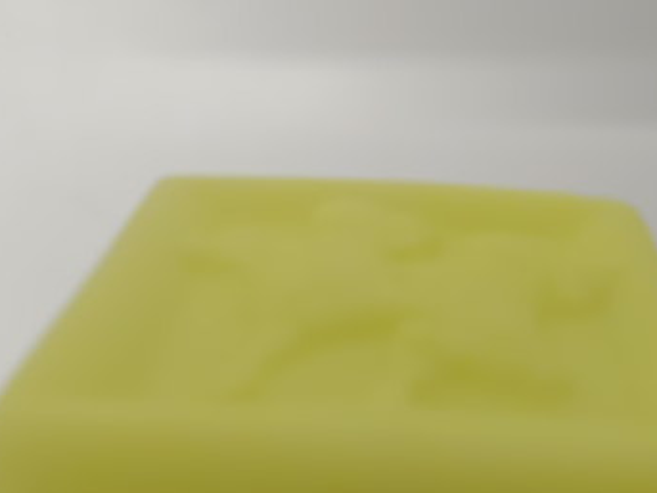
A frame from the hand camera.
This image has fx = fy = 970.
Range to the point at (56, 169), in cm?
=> 29.4 cm
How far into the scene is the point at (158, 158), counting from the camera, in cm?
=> 29.0 cm
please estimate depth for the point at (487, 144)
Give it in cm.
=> 28.3 cm
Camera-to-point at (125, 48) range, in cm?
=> 27.9 cm
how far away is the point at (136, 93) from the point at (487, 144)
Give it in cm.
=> 10.3 cm
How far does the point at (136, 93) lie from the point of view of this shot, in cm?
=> 28.3 cm
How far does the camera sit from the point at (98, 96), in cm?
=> 28.5 cm
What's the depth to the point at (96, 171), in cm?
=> 29.3 cm
